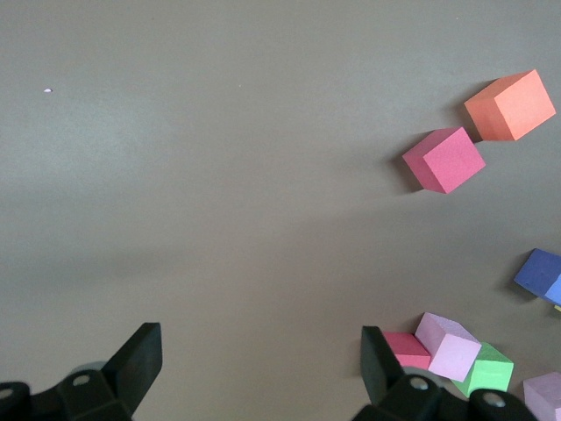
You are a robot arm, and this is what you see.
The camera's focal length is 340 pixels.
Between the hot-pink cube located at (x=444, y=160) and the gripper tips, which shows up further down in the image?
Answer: the gripper tips
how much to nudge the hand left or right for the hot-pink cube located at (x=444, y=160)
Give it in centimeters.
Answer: 20.8 right
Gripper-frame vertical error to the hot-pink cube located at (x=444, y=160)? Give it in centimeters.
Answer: 10.6 up
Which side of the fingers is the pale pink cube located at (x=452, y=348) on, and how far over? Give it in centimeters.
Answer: 24.5 right
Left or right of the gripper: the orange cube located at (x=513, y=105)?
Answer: right
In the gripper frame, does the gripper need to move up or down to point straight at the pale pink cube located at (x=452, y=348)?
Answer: down
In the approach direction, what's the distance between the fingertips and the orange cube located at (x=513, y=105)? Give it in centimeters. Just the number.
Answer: 26.0
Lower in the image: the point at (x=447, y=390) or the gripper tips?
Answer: the point at (x=447, y=390)
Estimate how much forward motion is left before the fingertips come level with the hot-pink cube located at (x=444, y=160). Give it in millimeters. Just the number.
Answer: 261
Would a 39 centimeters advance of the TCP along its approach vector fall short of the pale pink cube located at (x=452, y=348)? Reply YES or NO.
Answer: NO
